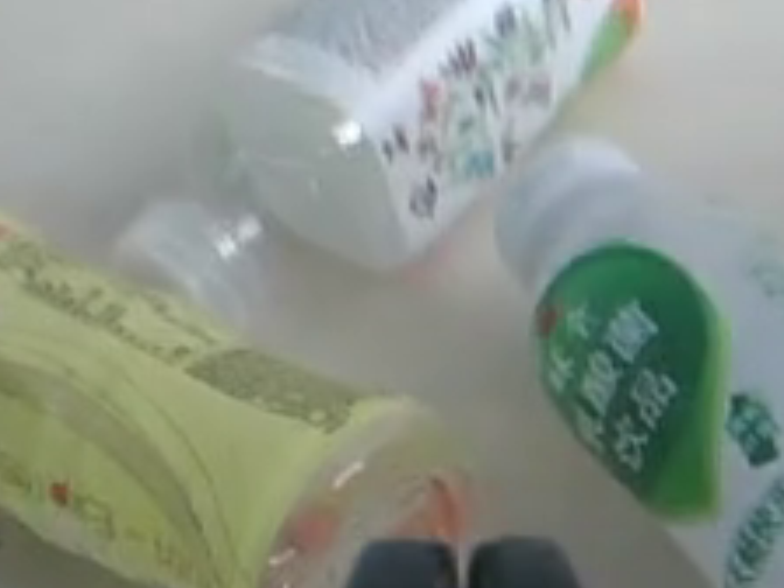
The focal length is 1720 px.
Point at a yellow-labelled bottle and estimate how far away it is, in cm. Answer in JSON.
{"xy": [152, 446], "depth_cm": 36.0}
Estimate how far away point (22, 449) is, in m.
0.379
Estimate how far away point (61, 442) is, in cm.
37.3
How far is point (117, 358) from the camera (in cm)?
37.4
